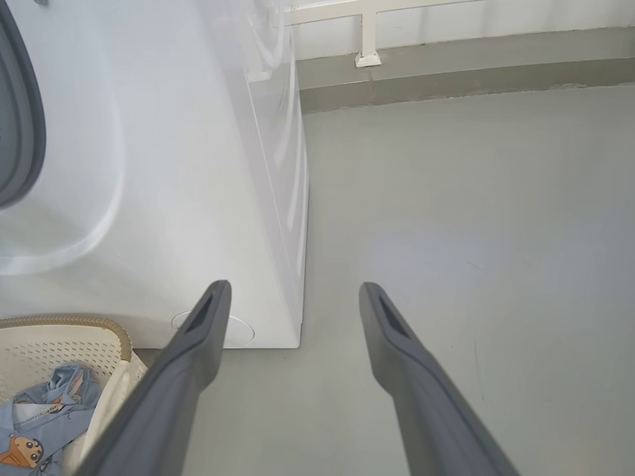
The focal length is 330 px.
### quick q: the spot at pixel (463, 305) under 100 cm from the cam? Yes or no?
Yes.

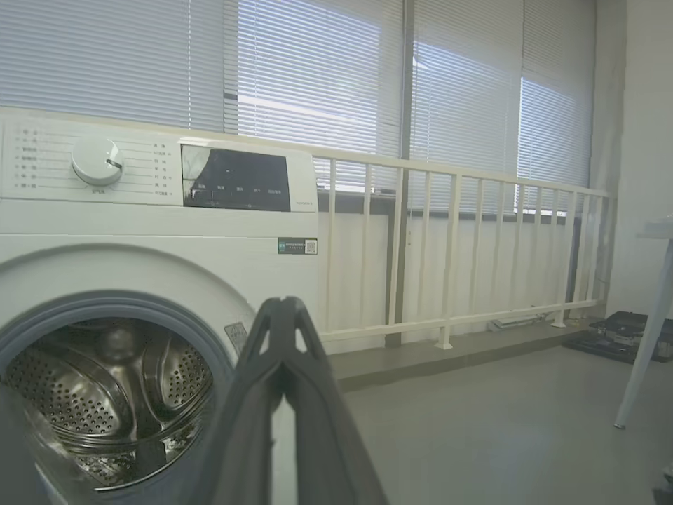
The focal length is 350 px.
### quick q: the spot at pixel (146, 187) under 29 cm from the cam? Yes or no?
No.

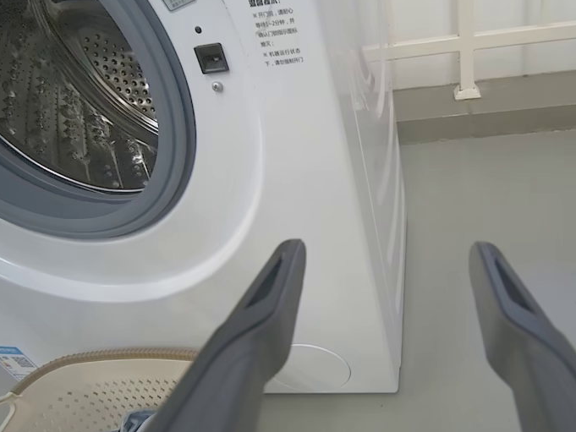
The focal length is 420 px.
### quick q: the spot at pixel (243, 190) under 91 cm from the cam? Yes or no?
Yes.

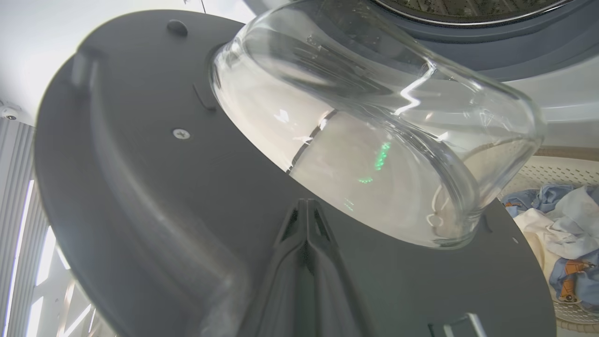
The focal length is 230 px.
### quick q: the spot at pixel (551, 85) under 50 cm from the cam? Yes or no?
Yes.

